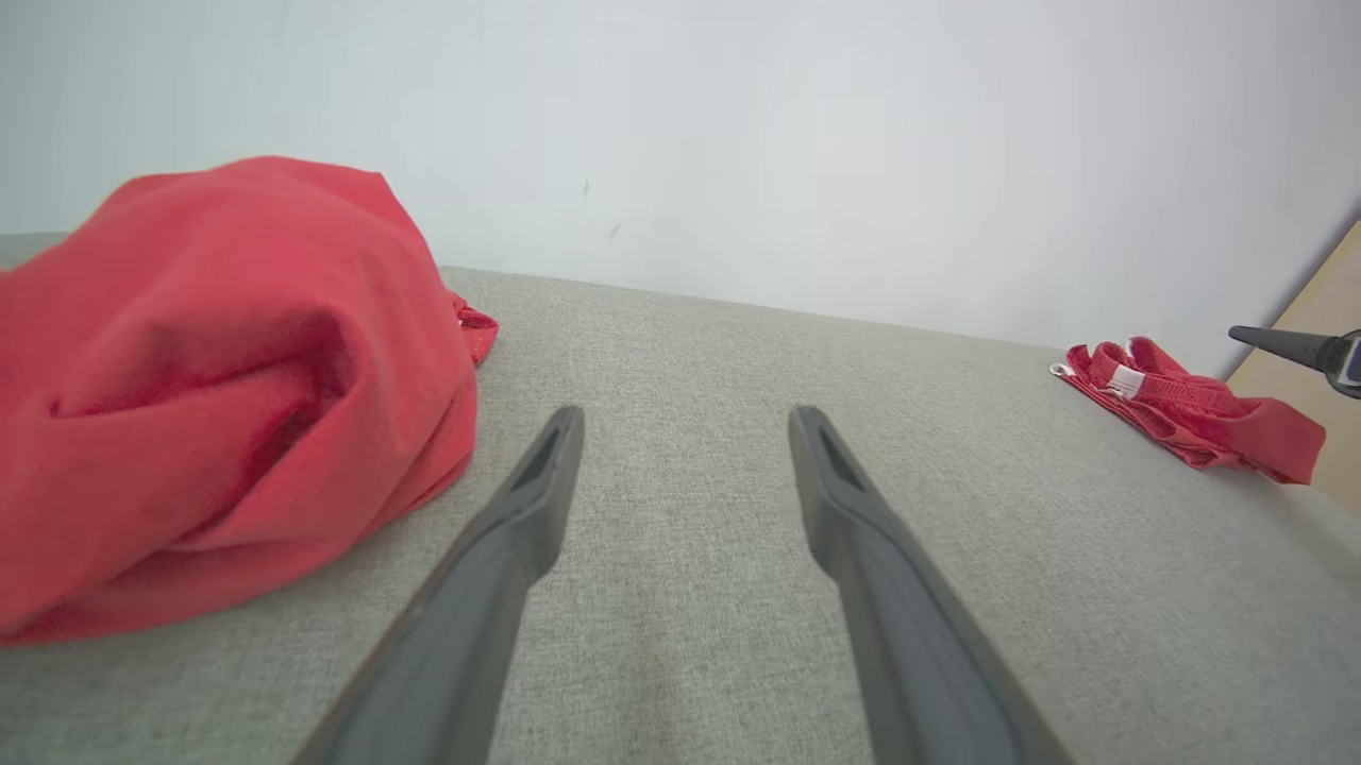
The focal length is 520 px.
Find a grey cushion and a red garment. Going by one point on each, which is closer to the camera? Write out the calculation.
Grey cushion: pixel (1155, 577), depth ≈ 24.5 cm
Red garment: pixel (242, 343), depth ≈ 10.1 cm
Compare the depths: 10.1 < 24.5
Closer to the camera: red garment
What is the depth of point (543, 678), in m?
0.14
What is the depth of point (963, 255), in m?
0.63
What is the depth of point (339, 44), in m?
0.36
